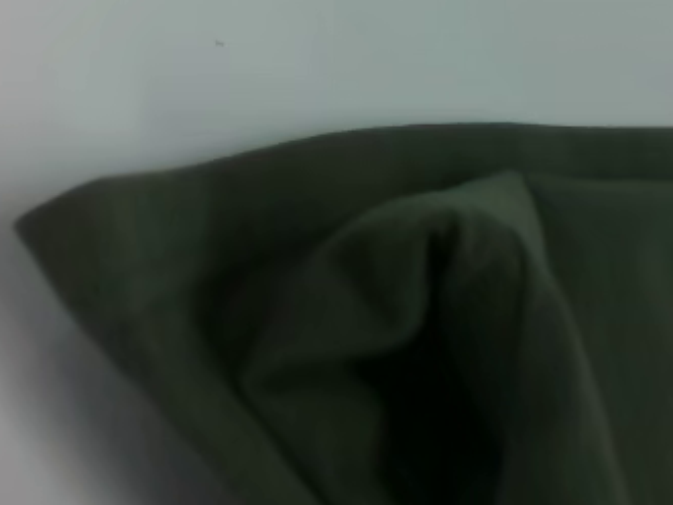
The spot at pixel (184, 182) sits 21.3 centimeters from the camera.
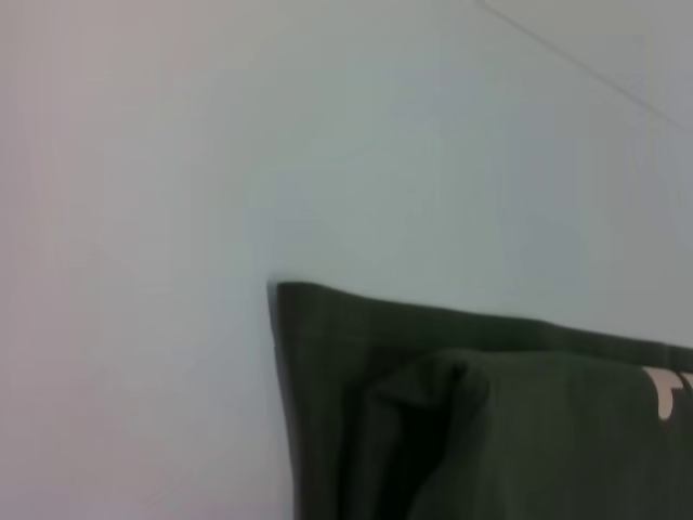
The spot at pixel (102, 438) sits 17.8 centimeters from the camera.
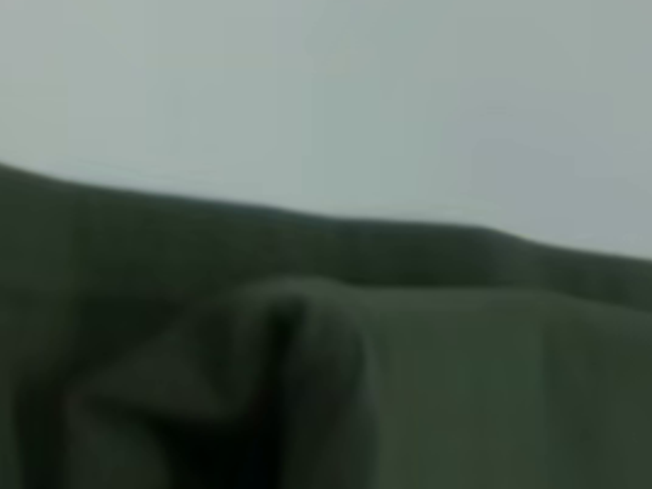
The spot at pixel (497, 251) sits 29.5 centimeters from the camera.
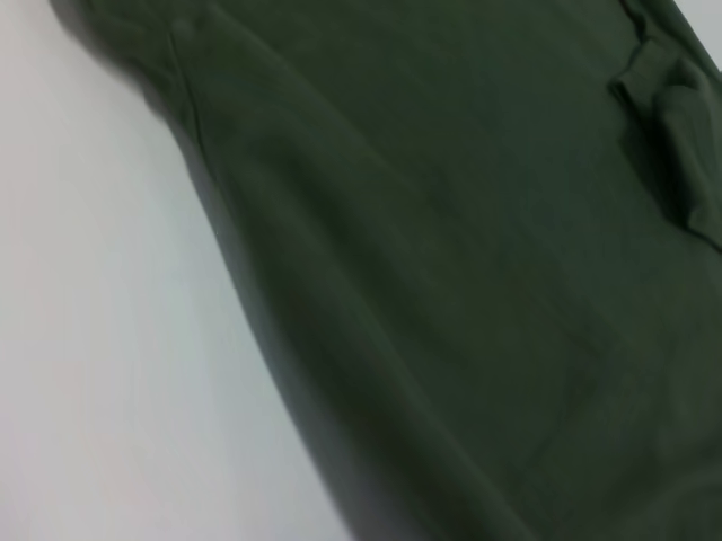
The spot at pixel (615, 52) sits 43.2 centimeters from the camera.
